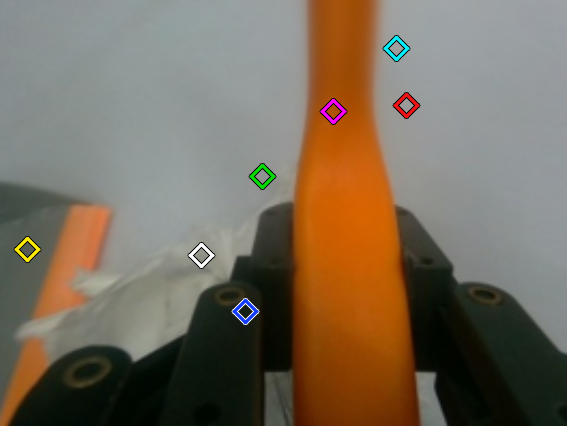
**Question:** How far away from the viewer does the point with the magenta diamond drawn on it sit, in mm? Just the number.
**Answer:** 93

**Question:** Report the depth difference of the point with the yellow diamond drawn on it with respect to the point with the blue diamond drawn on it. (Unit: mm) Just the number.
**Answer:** 117

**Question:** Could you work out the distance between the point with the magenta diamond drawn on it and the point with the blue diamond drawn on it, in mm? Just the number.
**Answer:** 53

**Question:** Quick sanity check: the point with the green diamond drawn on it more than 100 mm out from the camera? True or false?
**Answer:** true

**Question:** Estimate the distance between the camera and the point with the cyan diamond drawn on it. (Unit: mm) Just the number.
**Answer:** 197

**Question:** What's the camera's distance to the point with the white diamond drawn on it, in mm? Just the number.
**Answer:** 166

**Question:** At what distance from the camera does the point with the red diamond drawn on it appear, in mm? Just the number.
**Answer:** 180

